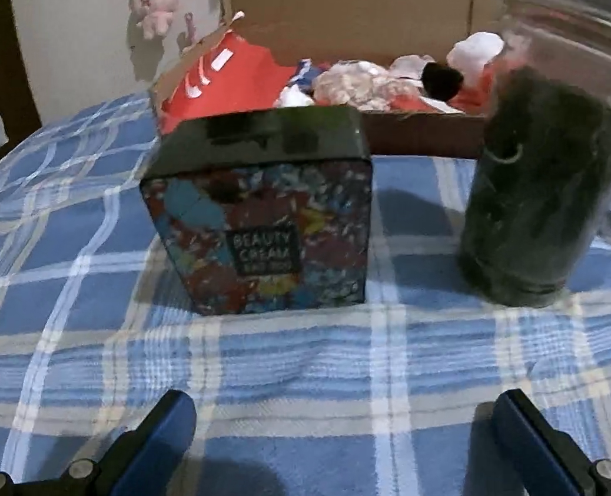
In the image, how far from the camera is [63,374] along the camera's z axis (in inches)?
4.72

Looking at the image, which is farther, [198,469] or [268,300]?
[268,300]

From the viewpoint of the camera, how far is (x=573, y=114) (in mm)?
80

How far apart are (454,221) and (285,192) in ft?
0.351

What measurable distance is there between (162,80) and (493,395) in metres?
0.237

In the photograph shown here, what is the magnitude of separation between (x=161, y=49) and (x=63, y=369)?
4.335 feet

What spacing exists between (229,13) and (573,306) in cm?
42.1

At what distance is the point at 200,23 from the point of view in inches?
41.27

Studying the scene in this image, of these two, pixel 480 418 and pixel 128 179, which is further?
pixel 128 179

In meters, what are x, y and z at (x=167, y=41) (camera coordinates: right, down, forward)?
(-0.509, -0.751, 1.082)

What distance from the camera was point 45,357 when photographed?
127 millimetres

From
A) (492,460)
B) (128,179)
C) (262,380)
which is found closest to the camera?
(492,460)

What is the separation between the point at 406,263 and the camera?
0.152 metres

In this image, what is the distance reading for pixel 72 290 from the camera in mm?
155

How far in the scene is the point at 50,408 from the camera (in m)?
0.109

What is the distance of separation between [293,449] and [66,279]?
148 millimetres

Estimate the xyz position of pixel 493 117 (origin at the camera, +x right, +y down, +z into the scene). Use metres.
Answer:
(0.064, -0.048, 0.109)

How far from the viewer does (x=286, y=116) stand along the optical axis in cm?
11.7

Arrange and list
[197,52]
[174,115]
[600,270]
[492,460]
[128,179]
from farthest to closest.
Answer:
[197,52]
[128,179]
[174,115]
[600,270]
[492,460]

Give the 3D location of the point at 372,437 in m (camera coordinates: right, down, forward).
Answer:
(0.020, 0.058, 0.099)

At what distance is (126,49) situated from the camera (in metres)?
1.084

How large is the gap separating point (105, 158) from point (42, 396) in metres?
0.215
